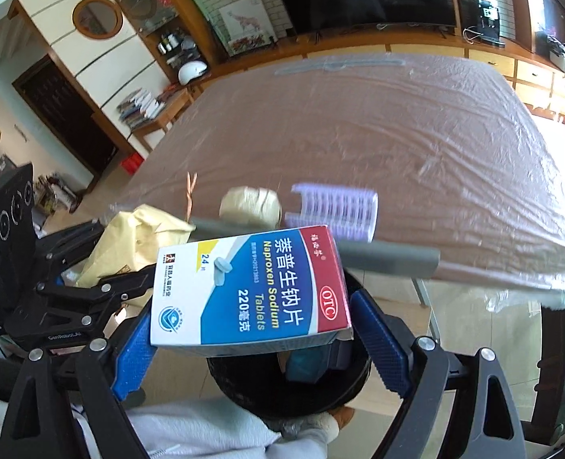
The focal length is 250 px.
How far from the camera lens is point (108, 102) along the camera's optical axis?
1.401 m

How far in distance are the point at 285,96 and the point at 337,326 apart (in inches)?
15.02

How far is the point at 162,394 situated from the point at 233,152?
1.170 metres

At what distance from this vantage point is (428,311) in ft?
1.363

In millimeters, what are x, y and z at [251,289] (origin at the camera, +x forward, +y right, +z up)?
(89, -11, -22)

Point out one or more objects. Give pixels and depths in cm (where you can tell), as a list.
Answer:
- blue-and-red cardboard tablet box (251, 292): 8.8 cm
- round black bin (295, 393)

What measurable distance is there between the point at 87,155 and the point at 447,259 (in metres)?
3.499

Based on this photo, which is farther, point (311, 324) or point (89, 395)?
point (311, 324)

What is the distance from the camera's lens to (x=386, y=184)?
0.212 metres

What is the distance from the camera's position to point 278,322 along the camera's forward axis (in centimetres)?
8.2

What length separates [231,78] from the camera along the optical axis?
0.521 metres

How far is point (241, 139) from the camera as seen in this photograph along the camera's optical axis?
1.079ft

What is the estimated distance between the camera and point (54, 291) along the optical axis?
0.095 meters

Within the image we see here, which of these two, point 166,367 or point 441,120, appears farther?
point 166,367

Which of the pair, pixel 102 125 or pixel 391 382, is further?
pixel 102 125

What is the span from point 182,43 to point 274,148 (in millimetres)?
2250

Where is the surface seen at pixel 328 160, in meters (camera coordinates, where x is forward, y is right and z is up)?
(0.252, 0.049, 0.073)

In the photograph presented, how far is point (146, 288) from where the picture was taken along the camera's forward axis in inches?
4.93
